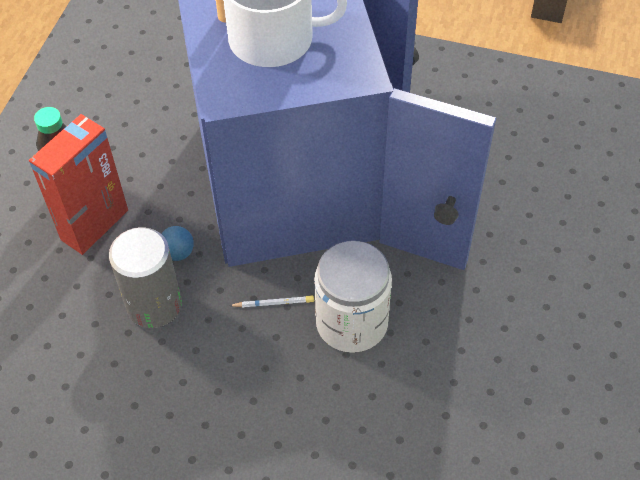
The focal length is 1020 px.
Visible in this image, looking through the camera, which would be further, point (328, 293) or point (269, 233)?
point (269, 233)

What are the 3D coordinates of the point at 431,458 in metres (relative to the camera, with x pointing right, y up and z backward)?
(0.122, -0.238, -1.108)

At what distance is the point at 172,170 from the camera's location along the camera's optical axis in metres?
1.33

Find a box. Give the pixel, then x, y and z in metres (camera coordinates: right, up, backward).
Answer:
(80, 183), at (-0.278, 0.066, -1.179)

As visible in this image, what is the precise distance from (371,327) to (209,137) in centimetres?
28.1

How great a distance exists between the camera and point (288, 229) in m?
1.21

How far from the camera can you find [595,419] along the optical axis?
1.13 m

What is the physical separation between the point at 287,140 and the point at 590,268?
0.43 m

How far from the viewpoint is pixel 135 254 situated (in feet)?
3.66

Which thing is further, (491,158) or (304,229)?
(491,158)

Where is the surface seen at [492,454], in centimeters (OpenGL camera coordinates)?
(18.9, -23.4, -110.9)

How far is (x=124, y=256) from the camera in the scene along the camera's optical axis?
111.4cm

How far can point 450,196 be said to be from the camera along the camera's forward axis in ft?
3.71

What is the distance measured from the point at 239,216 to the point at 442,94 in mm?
392

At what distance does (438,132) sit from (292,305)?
0.29 m

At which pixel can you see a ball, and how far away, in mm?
(178, 242), 1223 mm

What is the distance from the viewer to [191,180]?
52.14 inches

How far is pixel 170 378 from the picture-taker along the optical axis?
1.17 m

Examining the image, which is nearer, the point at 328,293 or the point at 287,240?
the point at 328,293
